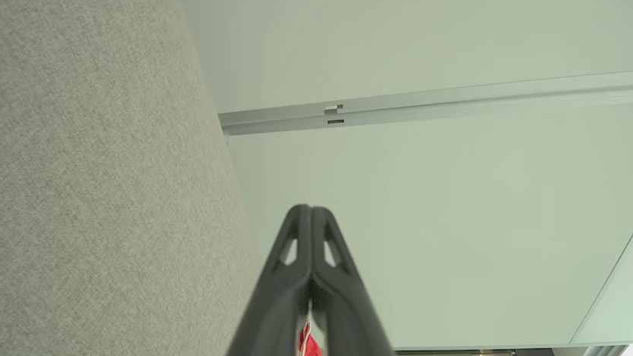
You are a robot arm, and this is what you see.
Operator: Length of the straight line joining the pale wall at (459,226) and the spot at (260,3)?
Robot: 0.666 m
Operator: How much extra distance from the camera does the pale wall at (459,226) have compared with the spot at (181,24)?
Robot: 0.611 m
Operator: need distance the spot at (576,128) to the spot at (412,264)
Robot: 0.492 m
Operator: I'd like the distance from the camera to the spot at (185,345).
Robot: 0.268 m
